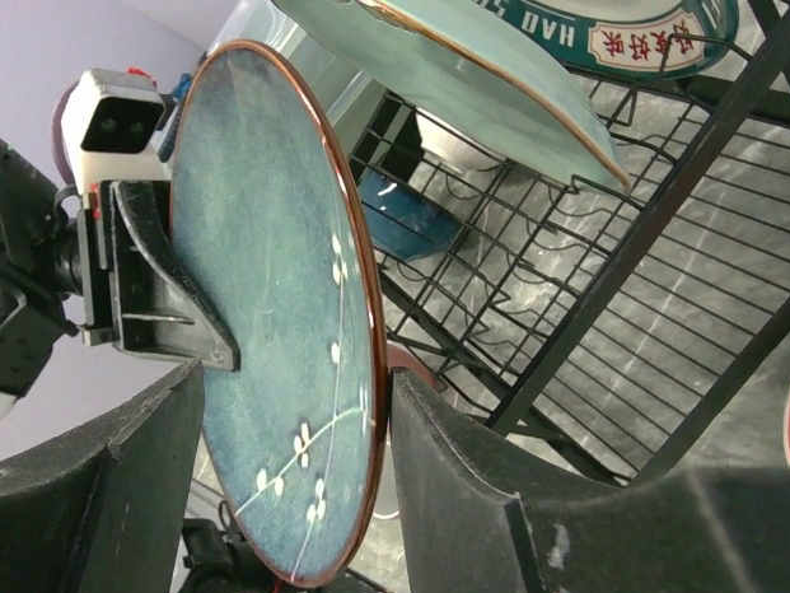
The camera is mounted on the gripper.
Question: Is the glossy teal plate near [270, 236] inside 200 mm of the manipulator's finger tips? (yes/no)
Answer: Yes.

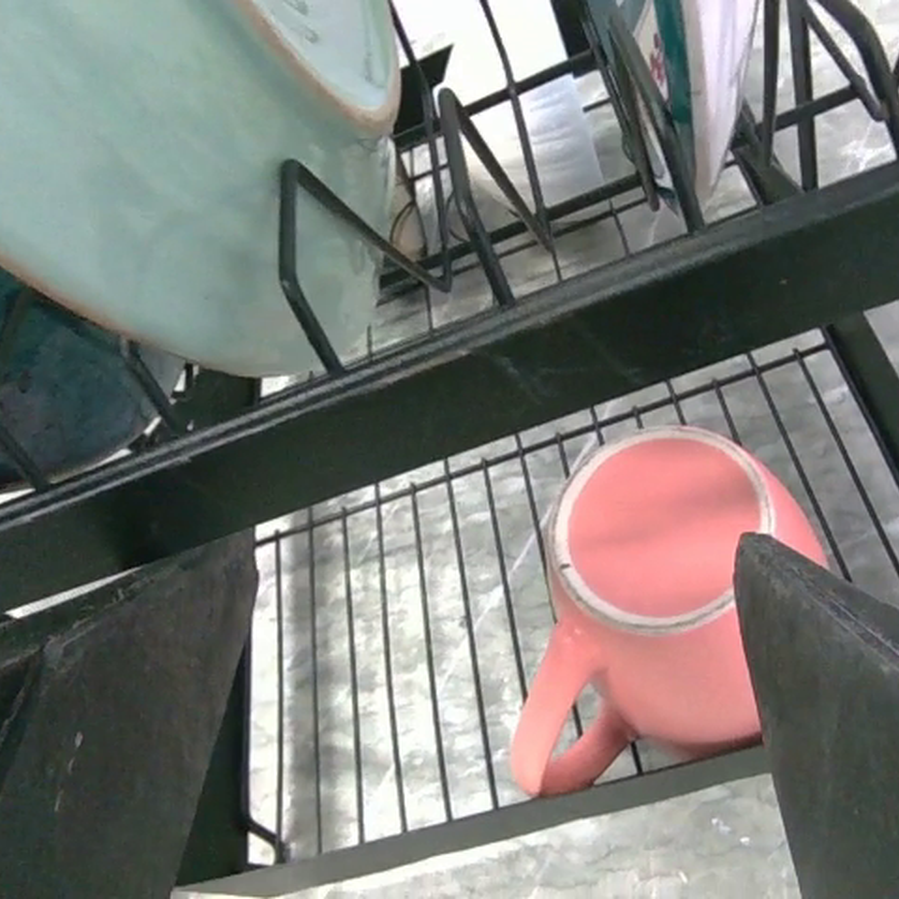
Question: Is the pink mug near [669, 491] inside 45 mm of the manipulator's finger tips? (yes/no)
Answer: No.

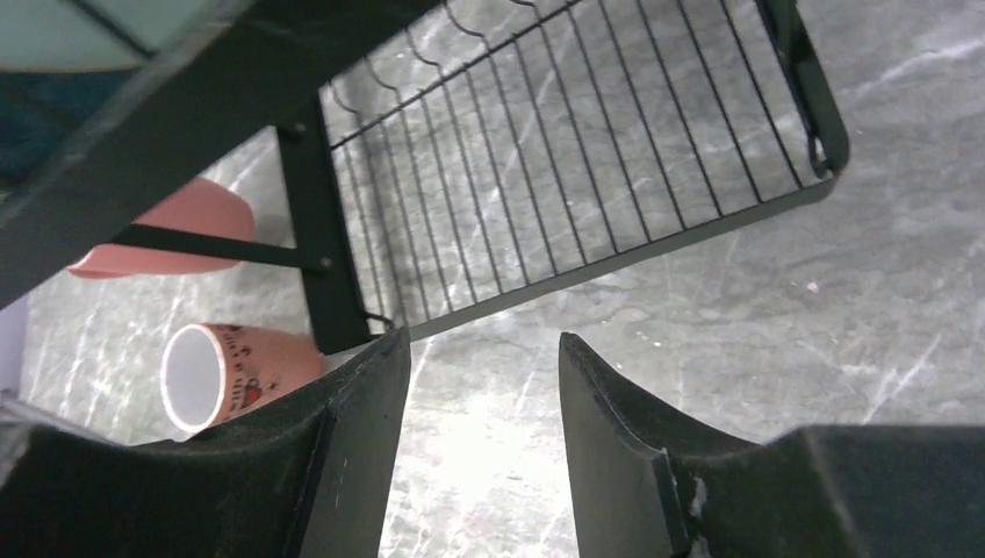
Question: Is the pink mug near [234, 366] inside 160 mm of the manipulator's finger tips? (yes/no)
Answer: No.

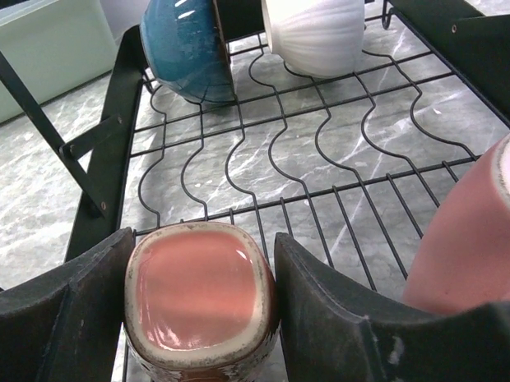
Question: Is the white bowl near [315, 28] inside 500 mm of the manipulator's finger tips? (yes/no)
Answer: Yes.

